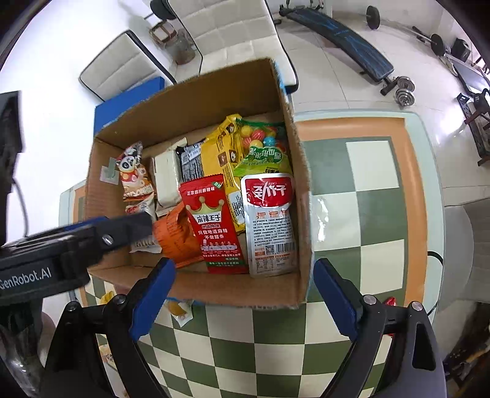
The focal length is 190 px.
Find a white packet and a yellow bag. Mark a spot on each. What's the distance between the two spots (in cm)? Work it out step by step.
White packet: pixel (268, 194), depth ≈ 22.0 cm
Yellow bag: pixel (222, 152), depth ≈ 23.4 cm
Offset in the image plane ≈ 7.8 cm
Depth offset = 23.4 − 22.0 = 1.4 cm
Total distance = √(offset in the image plane² + depth offset²) = √(7.8² + 1.4²) = 7.9 cm
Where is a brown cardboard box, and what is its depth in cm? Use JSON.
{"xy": [187, 109], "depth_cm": 24.7}
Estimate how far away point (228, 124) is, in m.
0.253
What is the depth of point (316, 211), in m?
0.241
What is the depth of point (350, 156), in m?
0.232
